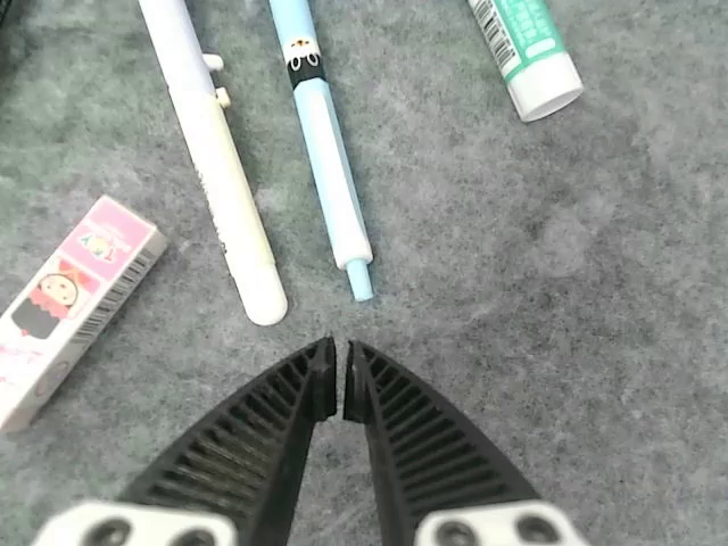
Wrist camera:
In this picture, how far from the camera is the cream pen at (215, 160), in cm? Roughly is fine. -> Approximately 14 centimeters
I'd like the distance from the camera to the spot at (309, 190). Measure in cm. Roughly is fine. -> Approximately 15 centimeters
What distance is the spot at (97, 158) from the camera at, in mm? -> Approximately 143 millimeters
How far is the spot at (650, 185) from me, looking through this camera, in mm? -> Approximately 169 millimeters
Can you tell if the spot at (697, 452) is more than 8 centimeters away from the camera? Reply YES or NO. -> YES
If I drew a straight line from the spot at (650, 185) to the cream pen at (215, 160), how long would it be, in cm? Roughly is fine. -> Approximately 14 centimeters
